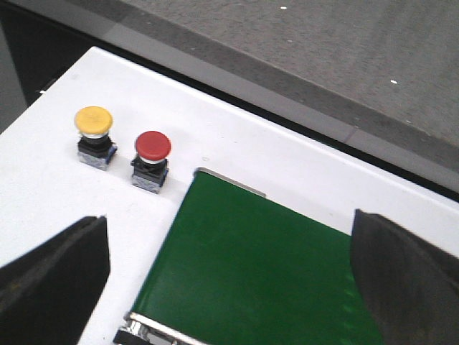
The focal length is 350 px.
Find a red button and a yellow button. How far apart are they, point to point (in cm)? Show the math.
Red button: at (152, 144), depth ≈ 37.5 cm
Yellow button: at (93, 120), depth ≈ 37.6 cm
Difference across the image ≈ 6.7 cm
Depth difference = 37.6 − 37.5 = 0.1 cm
Straight-line distance = √(difference across the image² + depth difference²) = √(6.7² + 0.1²) = 6.7 cm
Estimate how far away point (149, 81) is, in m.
0.532
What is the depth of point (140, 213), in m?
0.406
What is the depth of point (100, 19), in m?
0.516
